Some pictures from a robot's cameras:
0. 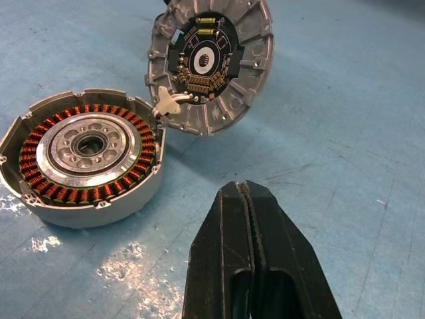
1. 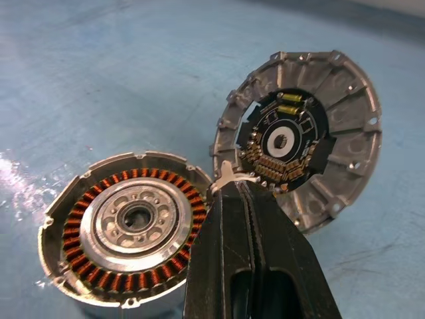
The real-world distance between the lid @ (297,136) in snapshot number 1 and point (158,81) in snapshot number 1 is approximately 21.7 cm.
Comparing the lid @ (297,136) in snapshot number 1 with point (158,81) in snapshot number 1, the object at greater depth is point (158,81) in snapshot number 1.
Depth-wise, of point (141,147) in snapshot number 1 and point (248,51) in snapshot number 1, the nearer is point (141,147) in snapshot number 1.
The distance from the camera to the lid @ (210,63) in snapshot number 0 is 16.0 cm.
